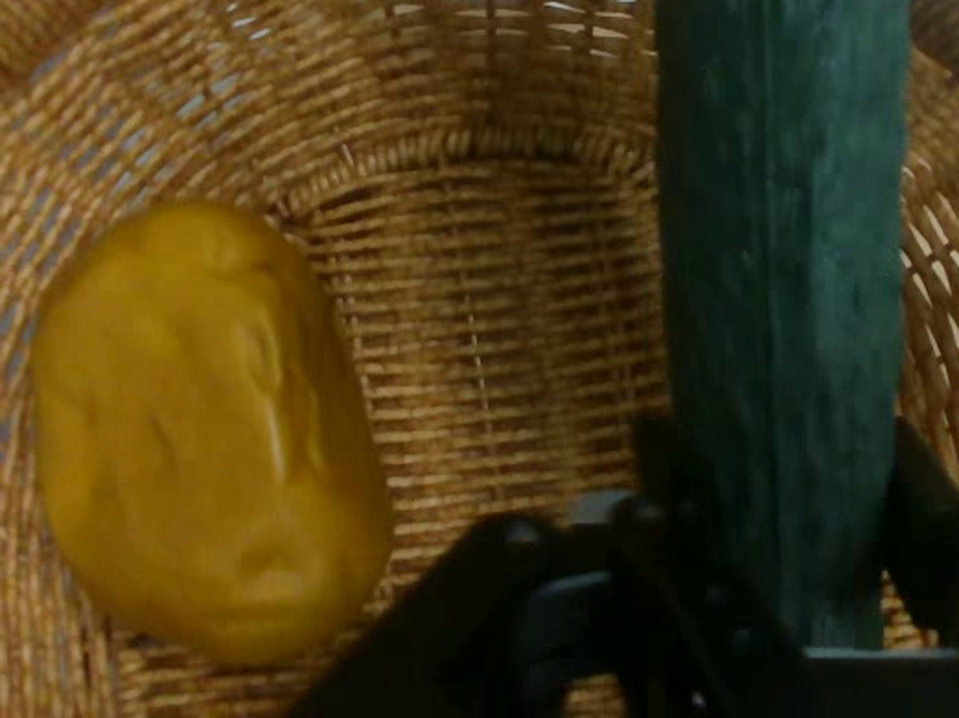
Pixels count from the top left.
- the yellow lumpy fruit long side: 9 centimeters
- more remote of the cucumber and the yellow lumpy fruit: The yellow lumpy fruit
